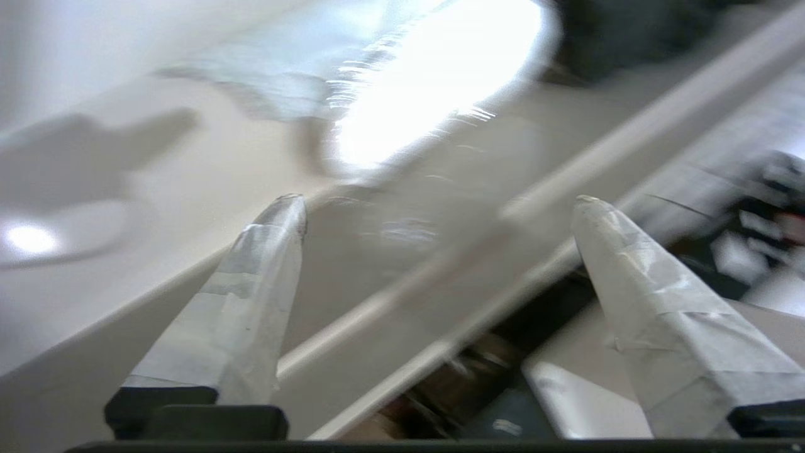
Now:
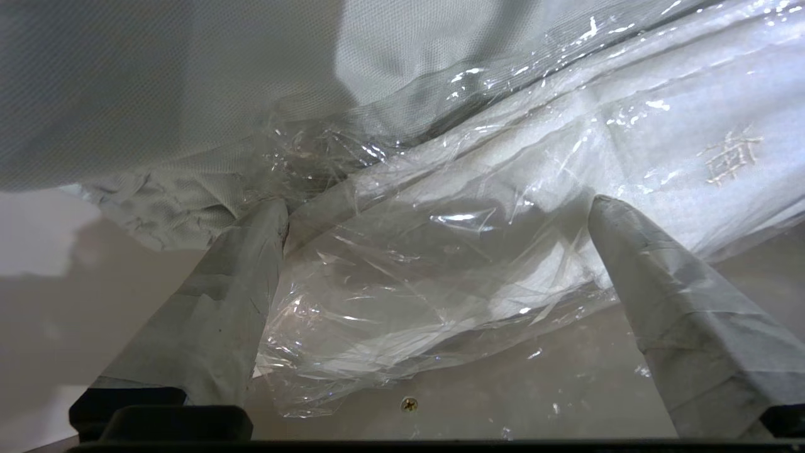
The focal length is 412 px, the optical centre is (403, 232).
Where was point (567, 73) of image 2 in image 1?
[403, 37]
